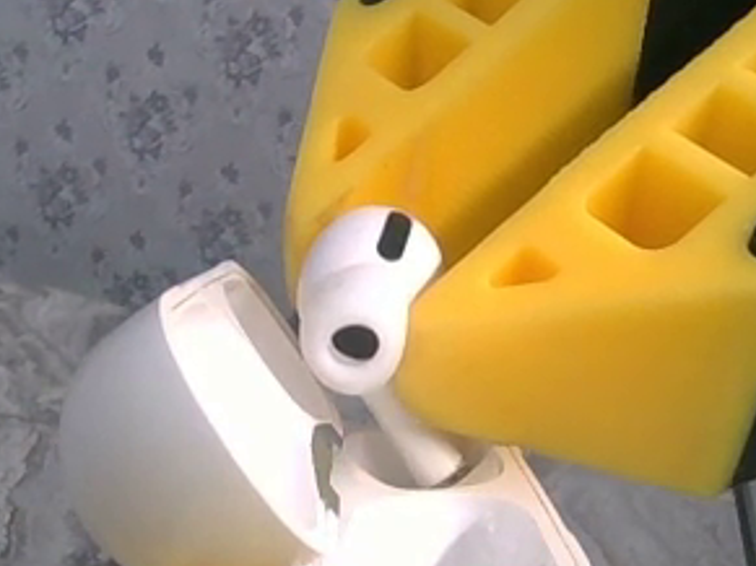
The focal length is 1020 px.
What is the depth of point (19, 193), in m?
0.715
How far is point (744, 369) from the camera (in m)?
0.089
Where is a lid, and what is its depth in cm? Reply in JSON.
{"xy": [193, 411], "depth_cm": 7.3}
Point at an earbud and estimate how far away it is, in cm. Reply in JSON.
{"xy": [367, 268], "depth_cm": 8.4}
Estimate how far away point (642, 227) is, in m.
0.094
